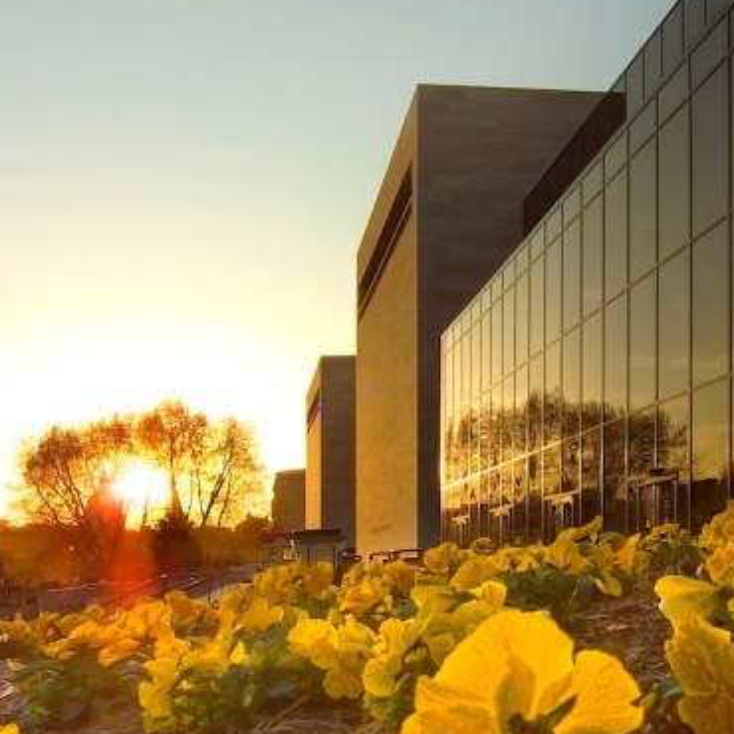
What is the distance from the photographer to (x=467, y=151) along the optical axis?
46.7 meters

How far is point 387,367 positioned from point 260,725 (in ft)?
171

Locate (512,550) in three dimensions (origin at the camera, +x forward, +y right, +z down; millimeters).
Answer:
(6256, 622, 775)

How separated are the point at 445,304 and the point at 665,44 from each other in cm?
2638

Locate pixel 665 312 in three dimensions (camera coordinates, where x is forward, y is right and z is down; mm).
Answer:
(17587, 3626, -656)

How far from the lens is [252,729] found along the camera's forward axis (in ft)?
13.2

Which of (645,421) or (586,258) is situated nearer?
(645,421)

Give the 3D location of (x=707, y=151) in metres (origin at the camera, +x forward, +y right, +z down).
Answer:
(15.90, 3.77, -2.38)

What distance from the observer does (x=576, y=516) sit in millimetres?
22132

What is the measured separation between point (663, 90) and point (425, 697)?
17573 mm

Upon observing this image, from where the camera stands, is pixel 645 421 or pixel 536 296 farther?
pixel 536 296

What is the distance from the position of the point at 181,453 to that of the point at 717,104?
198 ft

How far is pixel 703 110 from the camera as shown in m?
16.2

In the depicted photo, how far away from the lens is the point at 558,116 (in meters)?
47.4

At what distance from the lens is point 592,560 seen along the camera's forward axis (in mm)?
5229

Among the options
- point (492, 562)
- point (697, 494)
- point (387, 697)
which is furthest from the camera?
point (697, 494)

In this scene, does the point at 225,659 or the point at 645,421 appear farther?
the point at 645,421

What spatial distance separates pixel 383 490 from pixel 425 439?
11123mm

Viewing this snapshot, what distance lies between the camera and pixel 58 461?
7078cm

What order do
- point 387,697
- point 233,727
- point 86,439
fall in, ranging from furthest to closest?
point 86,439
point 233,727
point 387,697

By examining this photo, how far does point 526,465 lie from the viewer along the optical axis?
27.1m

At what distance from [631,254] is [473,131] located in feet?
92.4

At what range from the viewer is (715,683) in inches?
83.8
